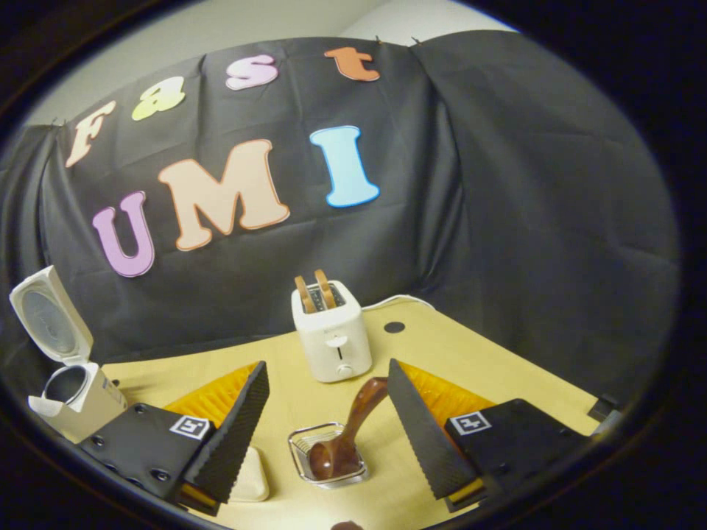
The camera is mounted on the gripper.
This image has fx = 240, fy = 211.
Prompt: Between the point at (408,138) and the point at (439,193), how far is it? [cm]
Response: Around 25.9 centimeters.

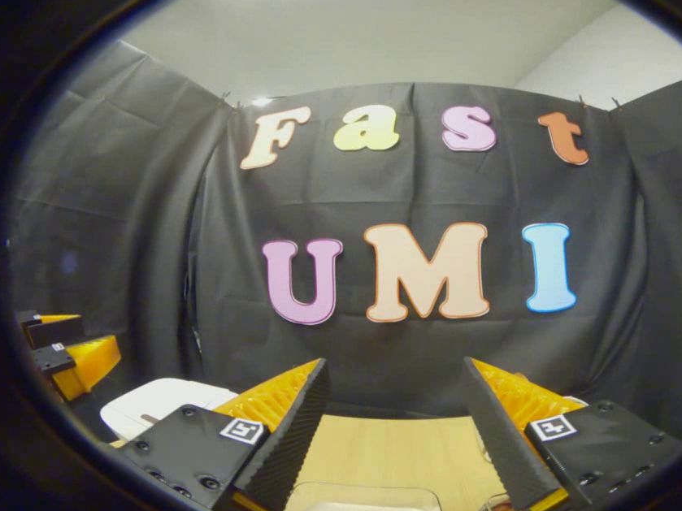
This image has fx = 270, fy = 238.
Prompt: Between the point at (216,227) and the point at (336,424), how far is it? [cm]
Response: Around 77.9 centimeters.

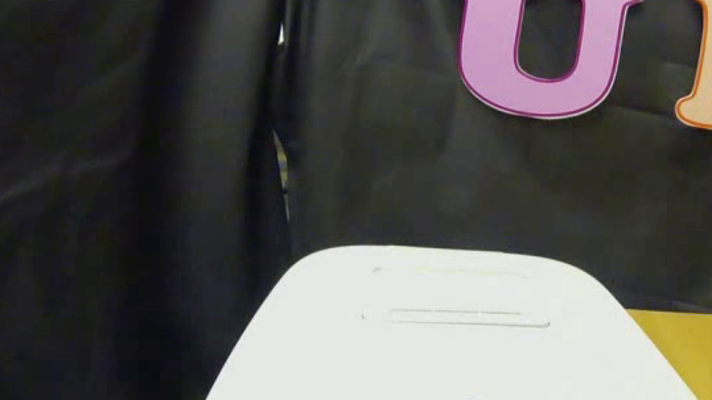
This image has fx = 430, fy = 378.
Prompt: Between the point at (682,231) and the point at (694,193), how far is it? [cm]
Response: Around 8.0 centimeters.

